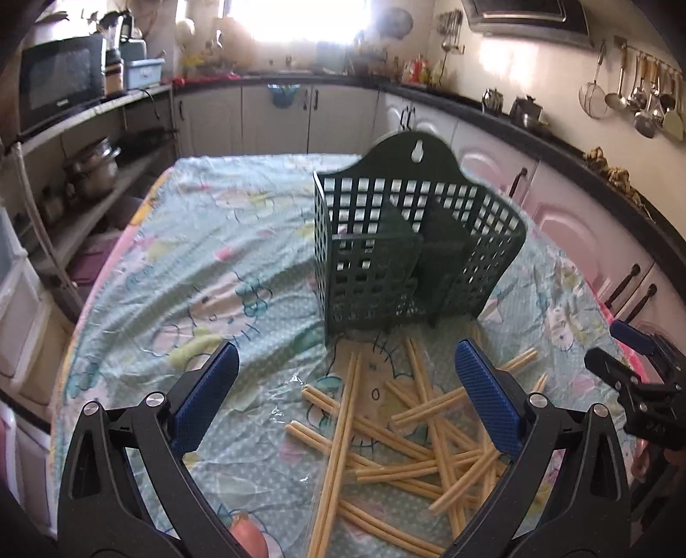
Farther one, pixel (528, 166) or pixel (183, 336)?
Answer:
pixel (528, 166)
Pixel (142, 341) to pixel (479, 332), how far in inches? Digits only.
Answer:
13.3
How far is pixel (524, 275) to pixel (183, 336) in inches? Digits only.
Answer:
17.2
